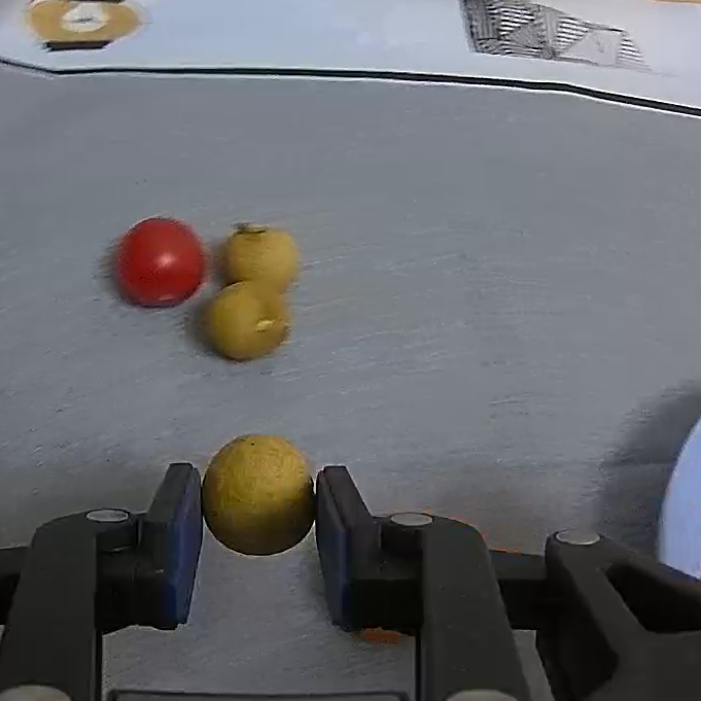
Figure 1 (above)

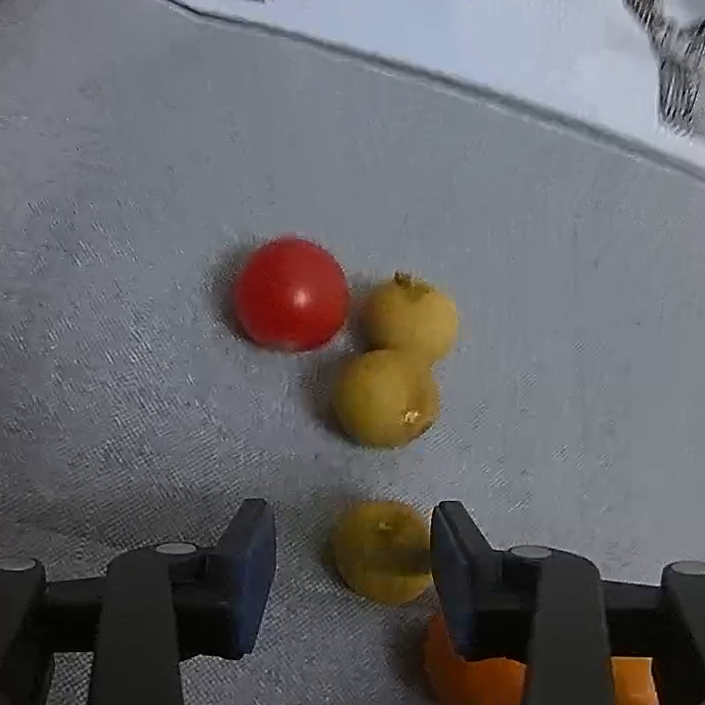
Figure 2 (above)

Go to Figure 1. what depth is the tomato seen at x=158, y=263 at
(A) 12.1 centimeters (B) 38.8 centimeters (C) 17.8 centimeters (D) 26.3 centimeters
D
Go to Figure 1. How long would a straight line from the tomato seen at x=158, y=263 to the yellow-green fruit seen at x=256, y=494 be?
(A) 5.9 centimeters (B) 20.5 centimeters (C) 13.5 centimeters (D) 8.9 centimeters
C
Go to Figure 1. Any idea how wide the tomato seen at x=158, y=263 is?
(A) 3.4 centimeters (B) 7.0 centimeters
A
